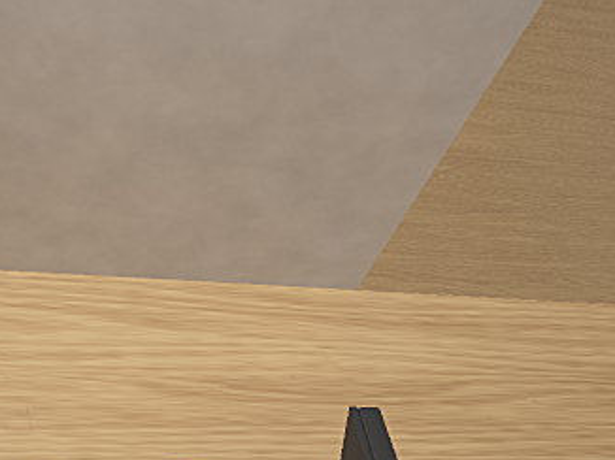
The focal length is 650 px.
Question: camera to the spot at column 557, row 272 longer than camera to the spot at column 606, row 385? (yes/no)
Answer: Yes

Question: Which has the larger depth value, the spot at column 348, row 195 or the spot at column 31, row 14?
Answer: The spot at column 348, row 195

Question: I'm trying to figure out if the spot at column 304, row 449 or the spot at column 312, row 221 is closer to the camera. Which?
Answer: The spot at column 304, row 449

Question: What's the z-distance of the spot at column 498, row 206 from the camera?
Answer: 72.8 in

Question: Not the pixel distance, the real one: how far is the spot at column 498, row 206 from the spot at column 348, row 195?
Answer: 42.2 in

